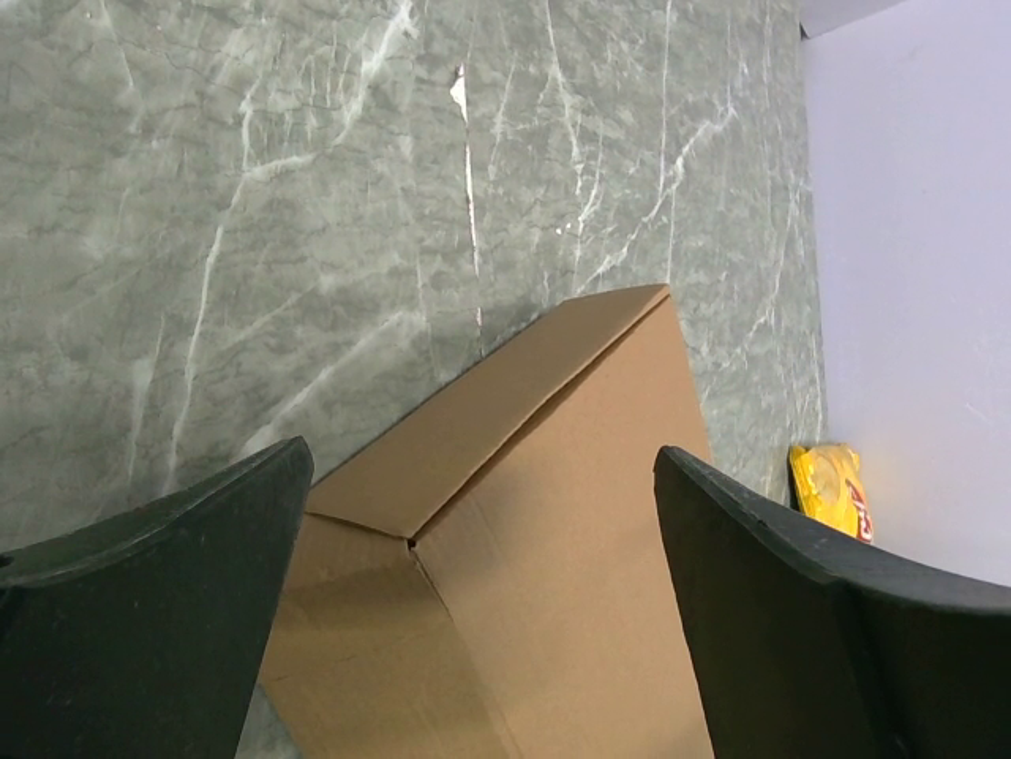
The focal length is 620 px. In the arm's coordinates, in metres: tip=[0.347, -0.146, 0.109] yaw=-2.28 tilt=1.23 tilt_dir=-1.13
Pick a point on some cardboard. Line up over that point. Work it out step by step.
Cardboard: pixel (479, 607)
Spot straight below the gripper: (277, 461)
Offset right in the picture ≈ 0.027 m
Offset up in the picture ≈ -0.043 m
Picture right, in the arm's axes = (cos(yaw), sin(yaw)) = (cos(-2.28), sin(-2.28)) = (-0.651, -0.759)
Picture up, in the arm's axes = (-sin(yaw), cos(yaw)) = (0.759, -0.651)
Move = offset right × picture right + offset up × picture up = 0.027 × (-0.651, -0.759) + (-0.043) × (0.759, -0.651) = (-0.050, 0.007) m
New position = tip + move = (0.347, -0.146) + (-0.050, 0.007) = (0.297, -0.139) m
Length of the move = √((-0.050)² + 0.007²) = 0.050 m
Already lined up (within 0.02 m)? 0.050 ≥ 0.02, so no
